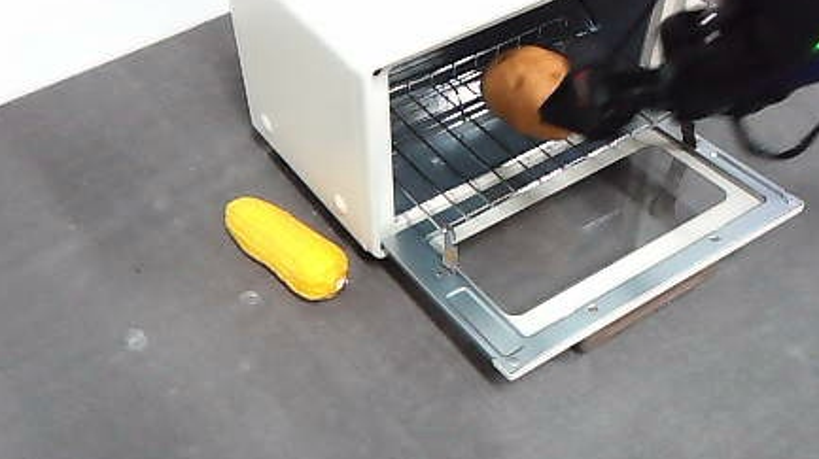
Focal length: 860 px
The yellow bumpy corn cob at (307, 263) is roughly 4.4 cm across.
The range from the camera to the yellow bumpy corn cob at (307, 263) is 64.4 cm.
